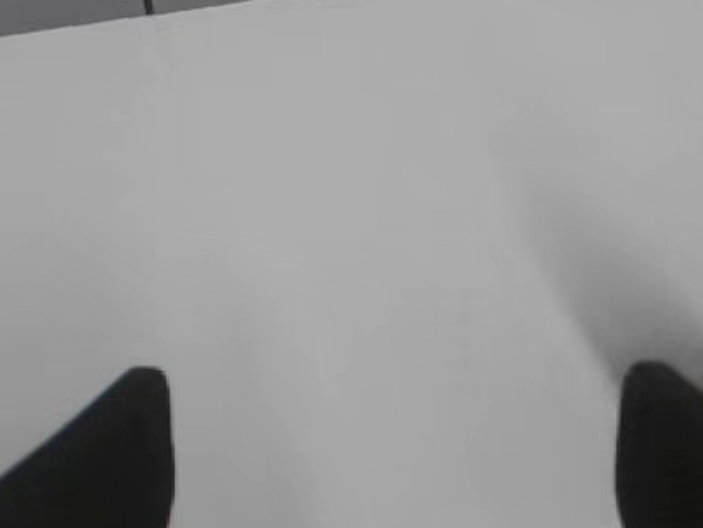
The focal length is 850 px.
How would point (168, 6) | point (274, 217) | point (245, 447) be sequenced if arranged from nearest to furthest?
1. point (245, 447)
2. point (274, 217)
3. point (168, 6)

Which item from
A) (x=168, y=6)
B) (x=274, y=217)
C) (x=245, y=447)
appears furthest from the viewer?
(x=168, y=6)

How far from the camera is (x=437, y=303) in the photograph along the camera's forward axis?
40.1 centimetres

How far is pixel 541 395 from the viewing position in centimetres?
37.2

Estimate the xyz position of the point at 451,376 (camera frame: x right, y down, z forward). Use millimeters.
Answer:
(44, 49, 377)

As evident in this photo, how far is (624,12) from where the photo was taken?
0.551 metres

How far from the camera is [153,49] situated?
20.21 inches

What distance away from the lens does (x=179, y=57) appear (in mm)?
509

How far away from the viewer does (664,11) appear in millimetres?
554

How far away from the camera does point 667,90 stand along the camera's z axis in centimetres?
50.2

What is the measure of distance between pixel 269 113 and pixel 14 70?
0.153m

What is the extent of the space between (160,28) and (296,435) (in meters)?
0.292

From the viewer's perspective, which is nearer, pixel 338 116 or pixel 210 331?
pixel 210 331

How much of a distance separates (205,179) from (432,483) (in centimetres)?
19.7

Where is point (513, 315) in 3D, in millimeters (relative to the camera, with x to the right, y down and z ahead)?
(75, 24, 398)

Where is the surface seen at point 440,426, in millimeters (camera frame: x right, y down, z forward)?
(37, 67, 363)

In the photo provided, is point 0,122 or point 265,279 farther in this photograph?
point 0,122

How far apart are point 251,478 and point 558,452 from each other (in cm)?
12.4

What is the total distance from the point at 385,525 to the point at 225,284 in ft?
0.436

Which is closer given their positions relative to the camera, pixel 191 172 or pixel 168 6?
pixel 191 172

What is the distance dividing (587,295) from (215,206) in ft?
0.620

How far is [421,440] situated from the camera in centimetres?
35.9

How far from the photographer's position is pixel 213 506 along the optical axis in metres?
0.340
